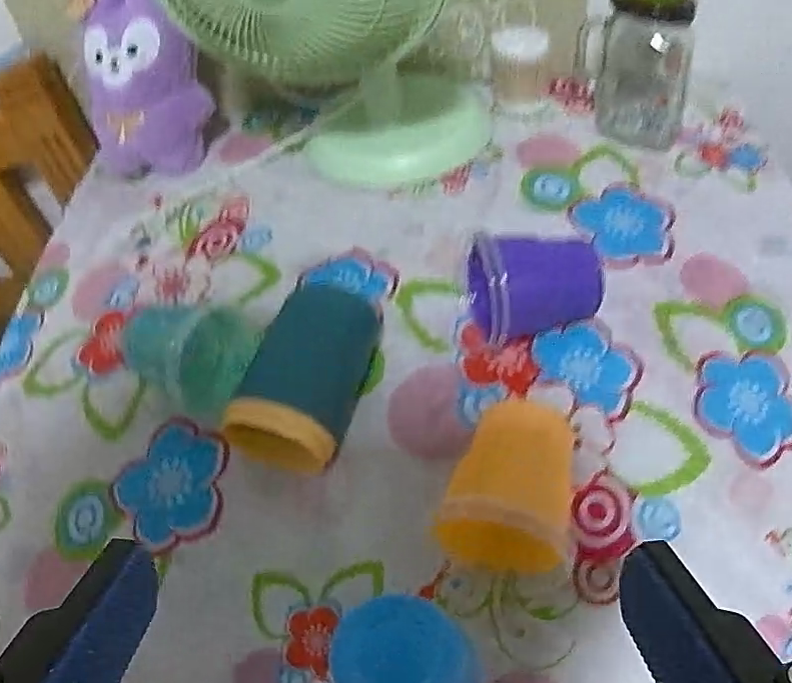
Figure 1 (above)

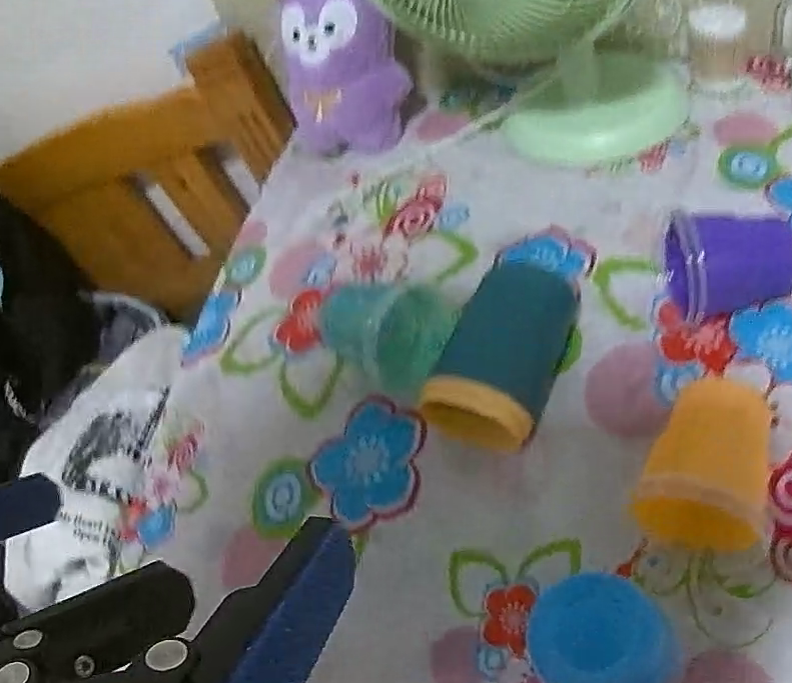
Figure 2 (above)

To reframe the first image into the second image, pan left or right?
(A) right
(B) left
(B) left
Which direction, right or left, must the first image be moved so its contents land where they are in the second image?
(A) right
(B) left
(A) right
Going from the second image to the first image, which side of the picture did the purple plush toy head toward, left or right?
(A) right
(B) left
(B) left
